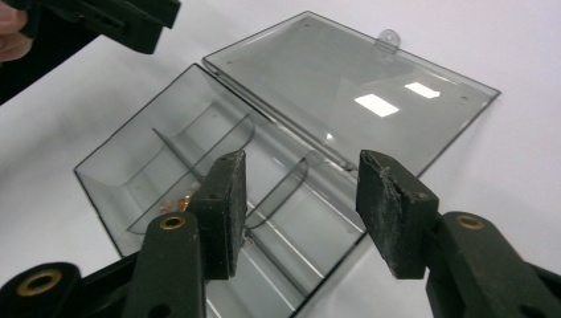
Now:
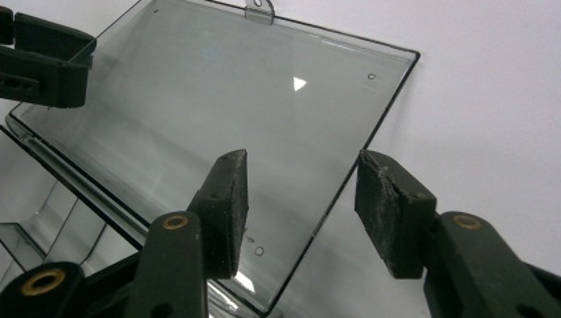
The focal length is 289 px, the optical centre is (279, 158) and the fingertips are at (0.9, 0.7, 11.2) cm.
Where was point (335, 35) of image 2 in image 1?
[440, 69]
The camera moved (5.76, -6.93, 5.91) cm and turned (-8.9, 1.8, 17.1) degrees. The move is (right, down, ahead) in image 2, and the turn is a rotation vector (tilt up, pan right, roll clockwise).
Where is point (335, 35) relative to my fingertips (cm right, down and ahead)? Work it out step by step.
In image 1: (440, 69)
Lens distortion: small
Corrected for the turn = (440, 69) rotated by (8.9, -1.8, -17.1) degrees = (398, -27)
Parallax in x = 398 − 335 = 63 px
Pixels from centre = 398 − 279 = 119 px
Depth = (focal length × move right − pixels from centre × move ahead) / parallax = (289 × 5.76 − 119 × 5.91) / 63 = (1664.64 − 703.29) / 63 = 961.35 / 63 = 15.3 cm
Right of the camera = (x − centre x) × depth / focal length = (335 − 279) × 15.3 / 289 = 3.0 cm
Down from the camera = (y − centre y) × depth / focal length = (35 − 158) × 15.3 / 289 = -6.5 cm
Offset = (right, down, depth) − fingertips = (3.0, -6.5, 15.3) − (0.9, 0.7, 11.2) = (2.1, -7.2, 4.1) cm
Between the fingers? no
